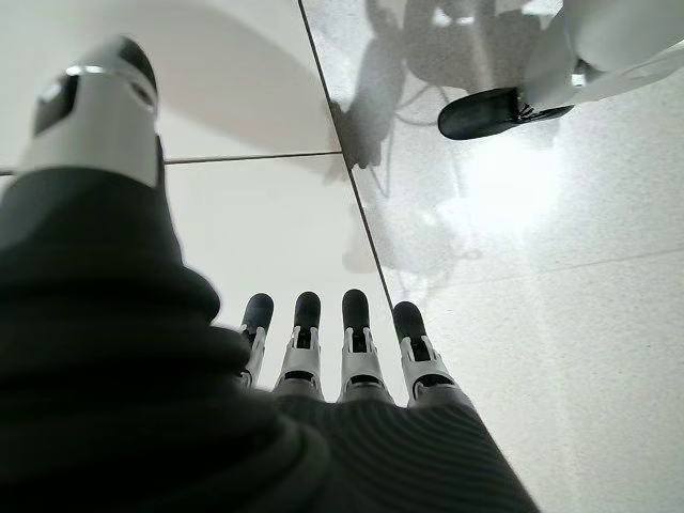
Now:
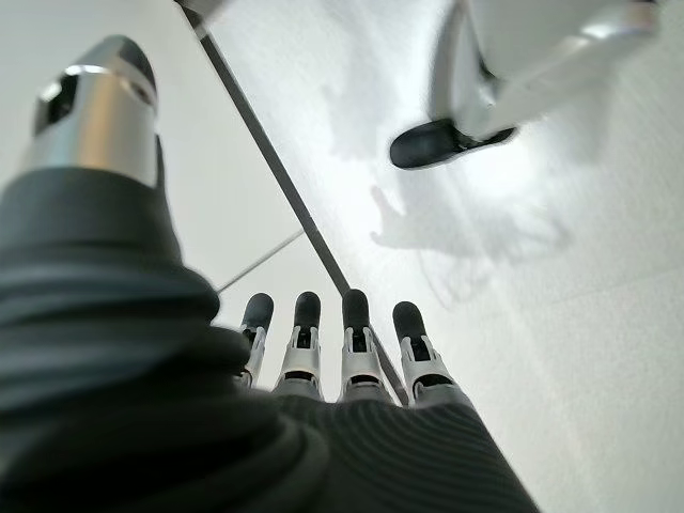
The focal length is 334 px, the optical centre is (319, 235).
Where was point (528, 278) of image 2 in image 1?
[554, 240]
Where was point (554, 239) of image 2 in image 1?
[589, 204]
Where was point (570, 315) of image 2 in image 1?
[587, 282]
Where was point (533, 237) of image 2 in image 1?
[569, 199]
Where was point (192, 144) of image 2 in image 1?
[264, 23]
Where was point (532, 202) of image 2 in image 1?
[577, 162]
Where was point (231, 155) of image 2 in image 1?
[292, 53]
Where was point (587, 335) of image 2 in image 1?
[599, 303]
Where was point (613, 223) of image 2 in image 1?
[650, 195]
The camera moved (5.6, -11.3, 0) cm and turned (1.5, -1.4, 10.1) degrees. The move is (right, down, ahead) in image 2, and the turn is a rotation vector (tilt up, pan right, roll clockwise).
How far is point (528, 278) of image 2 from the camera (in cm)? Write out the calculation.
Match in image 1: (554, 240)
Lens distortion: too large to triangulate
Estimated depth: about 54.1 cm
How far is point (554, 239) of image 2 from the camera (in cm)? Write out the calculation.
Match in image 1: (589, 204)
Lens distortion: too large to triangulate
Estimated depth: about 51.8 cm
